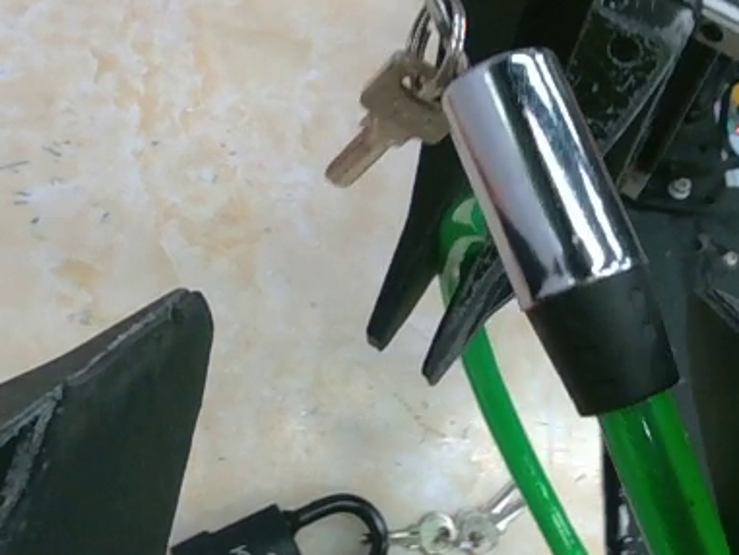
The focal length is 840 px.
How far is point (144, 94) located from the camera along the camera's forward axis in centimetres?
49.6

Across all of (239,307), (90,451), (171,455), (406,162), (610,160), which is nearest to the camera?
(90,451)

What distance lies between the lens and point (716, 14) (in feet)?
0.60

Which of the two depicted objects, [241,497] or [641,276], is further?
[241,497]

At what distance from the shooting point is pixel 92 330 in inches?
16.77

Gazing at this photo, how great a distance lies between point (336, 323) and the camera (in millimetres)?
443

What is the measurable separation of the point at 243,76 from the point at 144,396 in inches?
16.44

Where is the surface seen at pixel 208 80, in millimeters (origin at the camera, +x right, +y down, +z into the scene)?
(-96, -119, 506)

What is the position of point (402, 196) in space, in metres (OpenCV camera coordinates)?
(0.020, -0.047, 0.485)

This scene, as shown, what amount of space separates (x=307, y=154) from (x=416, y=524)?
21.5 cm

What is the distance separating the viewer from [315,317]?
0.44 m

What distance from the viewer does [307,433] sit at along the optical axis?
0.41 meters

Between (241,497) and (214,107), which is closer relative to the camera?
(241,497)

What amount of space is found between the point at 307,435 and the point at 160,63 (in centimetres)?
24.5

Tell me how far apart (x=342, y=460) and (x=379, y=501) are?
0.03 metres

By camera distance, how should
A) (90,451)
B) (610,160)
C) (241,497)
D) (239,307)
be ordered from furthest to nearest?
(239,307) → (241,497) → (610,160) → (90,451)

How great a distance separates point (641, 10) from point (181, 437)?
12.9cm

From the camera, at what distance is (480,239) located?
0.728 feet

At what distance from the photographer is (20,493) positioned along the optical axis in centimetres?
8.8

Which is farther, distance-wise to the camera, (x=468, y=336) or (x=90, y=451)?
(x=468, y=336)

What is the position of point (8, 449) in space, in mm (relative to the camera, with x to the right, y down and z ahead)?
(-35, 16, 86)

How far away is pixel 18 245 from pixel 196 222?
0.09 metres

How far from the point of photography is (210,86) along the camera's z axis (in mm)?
504
